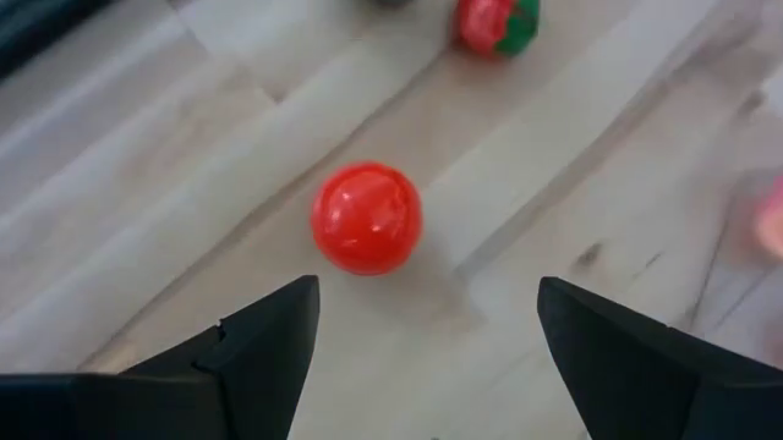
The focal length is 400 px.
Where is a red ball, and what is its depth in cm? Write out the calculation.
Location: (365, 219)
Edges: (366, 163), (366, 274)
Size in pixels = 274 − 163 = 111 px
Actual size ≈ 5.1 cm
Depth = focal length × actual size / size in pixels = 400 × 5.1 / 111 = 18.4 cm
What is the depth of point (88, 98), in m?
0.208
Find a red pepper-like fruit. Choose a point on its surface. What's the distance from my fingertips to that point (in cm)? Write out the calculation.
Where the fingertips would meet: at (431, 293), depth ≈ 11.0 cm
Red pepper-like fruit: at (496, 22), depth ≈ 19.3 cm
Forward = object depth − fingertip depth = 19.3 − 11.0 = 8.3 cm
Right of the fingertips ≈ 4.0 cm
Down from the fingertips ≈ -11.8 cm
Distance = √(forward² + right² + down²) = √(8.3² + 4.0² + (-11.8)²) = 15.0 cm
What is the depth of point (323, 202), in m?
0.178
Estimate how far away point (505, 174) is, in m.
0.227
